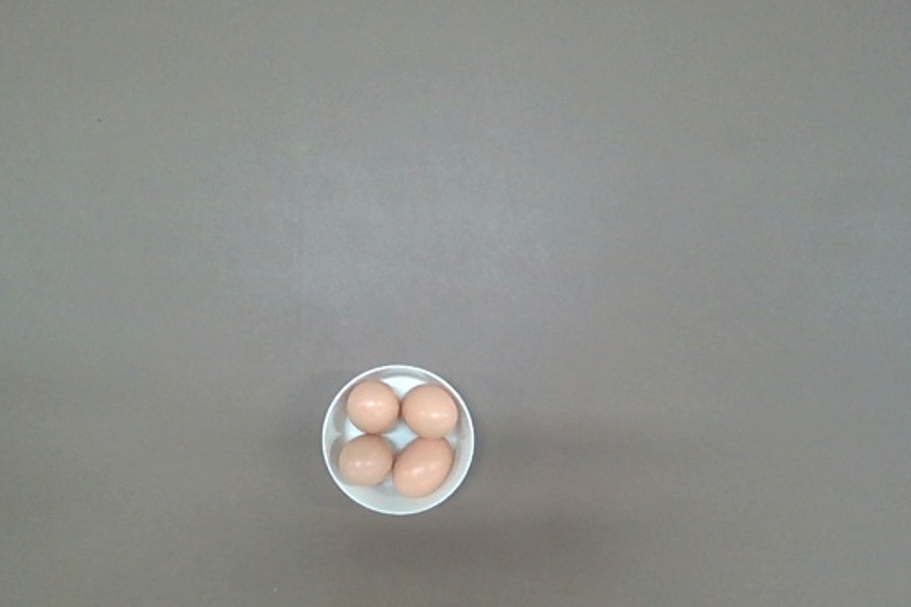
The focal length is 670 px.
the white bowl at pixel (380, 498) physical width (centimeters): 11.9
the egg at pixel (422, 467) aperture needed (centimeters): 4.4
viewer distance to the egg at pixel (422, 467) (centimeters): 52.8
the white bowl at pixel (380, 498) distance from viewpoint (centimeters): 53.6
